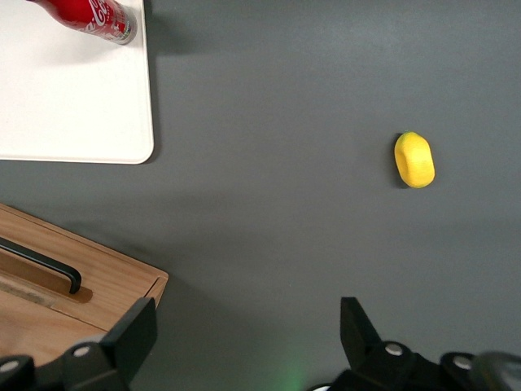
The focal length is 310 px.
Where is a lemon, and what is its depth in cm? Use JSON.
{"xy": [414, 159], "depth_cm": 44.1}
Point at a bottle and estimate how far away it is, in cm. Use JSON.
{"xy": [85, 16], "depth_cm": 34.6}
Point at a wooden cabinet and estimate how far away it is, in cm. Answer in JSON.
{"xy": [57, 302], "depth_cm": 40.9}
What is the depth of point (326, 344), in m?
0.600
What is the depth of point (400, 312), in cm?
57.3
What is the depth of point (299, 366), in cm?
61.9
